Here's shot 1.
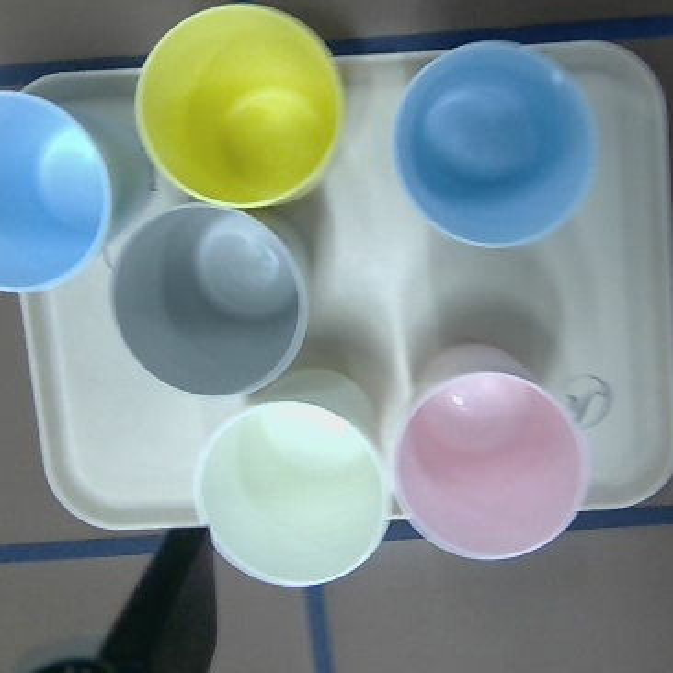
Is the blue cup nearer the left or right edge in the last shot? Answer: right
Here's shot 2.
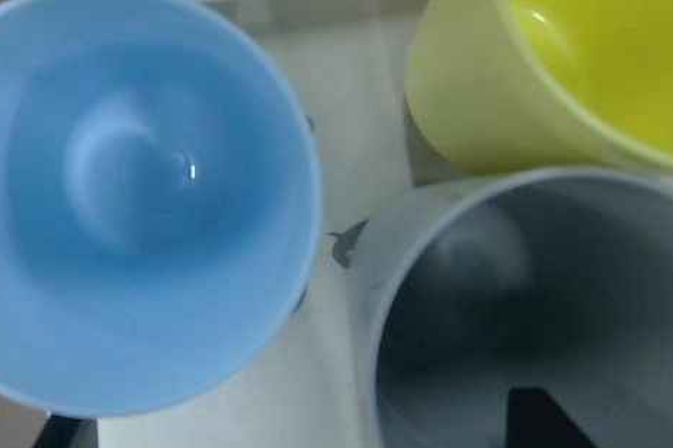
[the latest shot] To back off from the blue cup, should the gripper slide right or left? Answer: right
